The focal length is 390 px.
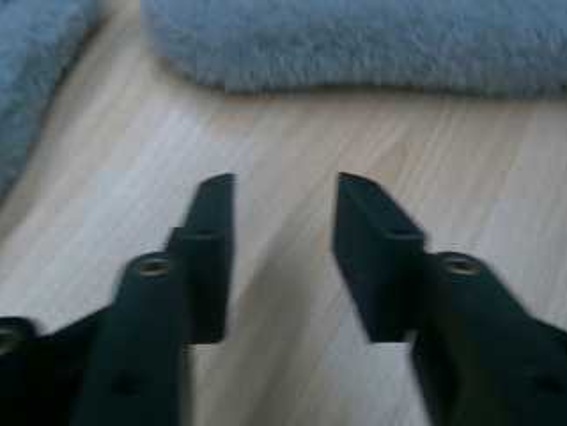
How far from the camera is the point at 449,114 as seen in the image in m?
0.161

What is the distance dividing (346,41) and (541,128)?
0.290 ft

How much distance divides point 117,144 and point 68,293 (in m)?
0.057

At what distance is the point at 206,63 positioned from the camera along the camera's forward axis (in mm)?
147

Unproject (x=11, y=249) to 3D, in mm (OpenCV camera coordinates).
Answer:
(-90, 12, 121)

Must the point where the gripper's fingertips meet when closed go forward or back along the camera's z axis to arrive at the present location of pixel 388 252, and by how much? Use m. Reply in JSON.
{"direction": "back", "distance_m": 0.032}

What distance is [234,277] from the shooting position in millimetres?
124

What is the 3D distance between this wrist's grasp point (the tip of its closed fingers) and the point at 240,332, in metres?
0.039

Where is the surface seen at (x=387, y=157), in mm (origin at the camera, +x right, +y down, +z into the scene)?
(39, -21, 149)

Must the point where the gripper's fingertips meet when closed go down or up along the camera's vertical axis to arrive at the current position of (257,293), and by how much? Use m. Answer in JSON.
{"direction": "down", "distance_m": 0.024}

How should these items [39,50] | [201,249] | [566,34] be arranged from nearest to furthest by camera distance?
1. [201,249]
2. [39,50]
3. [566,34]

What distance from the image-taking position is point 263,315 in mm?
120

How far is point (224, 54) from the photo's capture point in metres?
0.144

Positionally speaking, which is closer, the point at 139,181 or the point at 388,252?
the point at 388,252

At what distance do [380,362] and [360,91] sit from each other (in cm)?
10.6

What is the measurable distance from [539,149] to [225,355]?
0.143 meters

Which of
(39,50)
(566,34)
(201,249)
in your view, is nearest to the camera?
(201,249)

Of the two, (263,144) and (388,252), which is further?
(263,144)

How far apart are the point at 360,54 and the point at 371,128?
0.028 metres

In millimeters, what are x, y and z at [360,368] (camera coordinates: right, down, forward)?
(23, 46, 116)

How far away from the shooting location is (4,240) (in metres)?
0.122

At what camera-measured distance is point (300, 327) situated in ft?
0.392

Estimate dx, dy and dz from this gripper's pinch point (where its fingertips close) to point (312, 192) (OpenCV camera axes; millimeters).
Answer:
(7, -9, 28)

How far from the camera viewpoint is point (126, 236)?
0.126 m

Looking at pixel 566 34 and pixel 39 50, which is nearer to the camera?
pixel 39 50

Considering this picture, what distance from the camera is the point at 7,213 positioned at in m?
0.126

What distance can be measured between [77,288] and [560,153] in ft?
0.607
